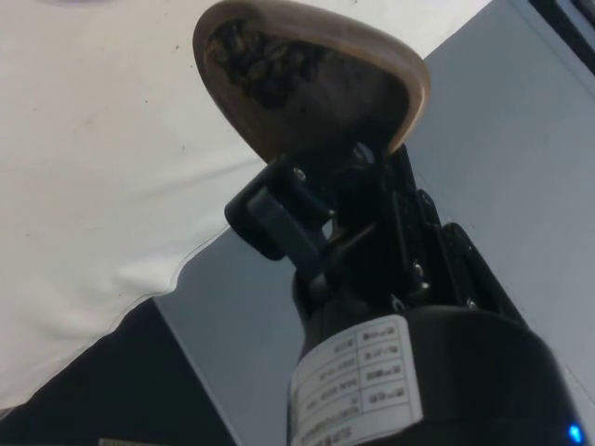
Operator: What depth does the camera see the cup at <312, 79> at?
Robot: about 20.4 centimeters
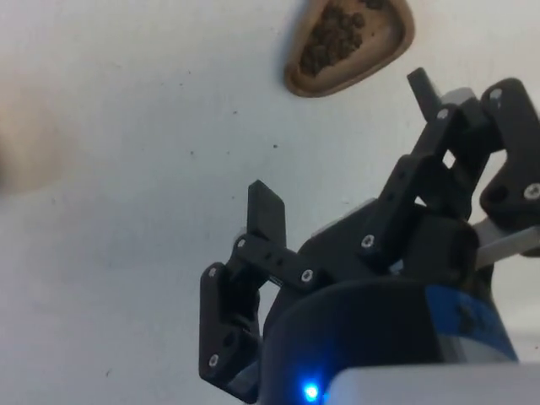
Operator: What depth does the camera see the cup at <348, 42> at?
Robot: about 36.2 centimeters
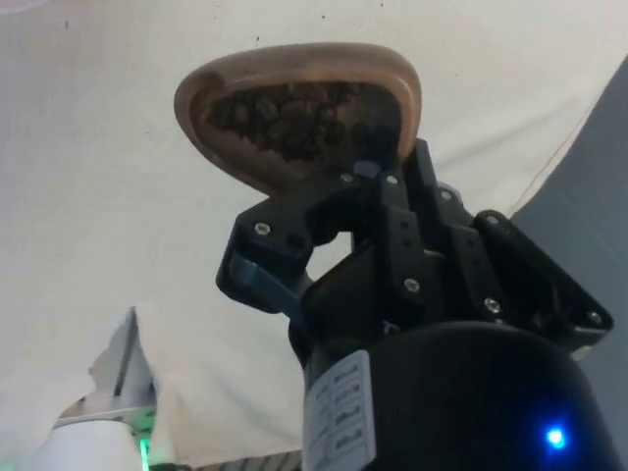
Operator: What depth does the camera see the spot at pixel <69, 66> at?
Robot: about 40.2 centimeters
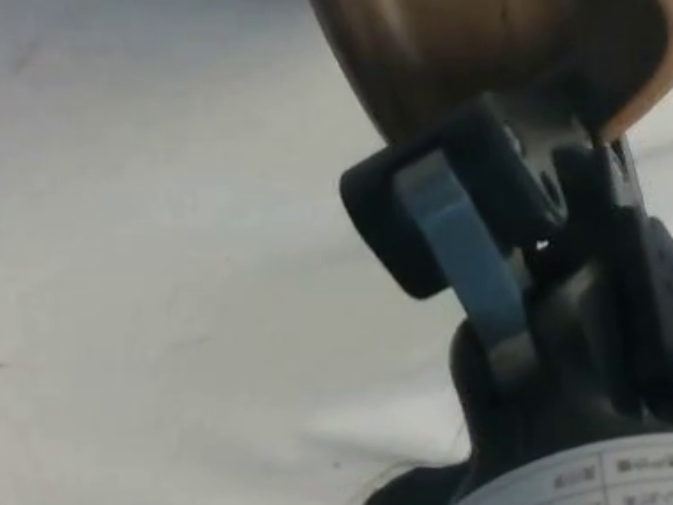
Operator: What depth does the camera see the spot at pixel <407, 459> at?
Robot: about 73.2 centimeters
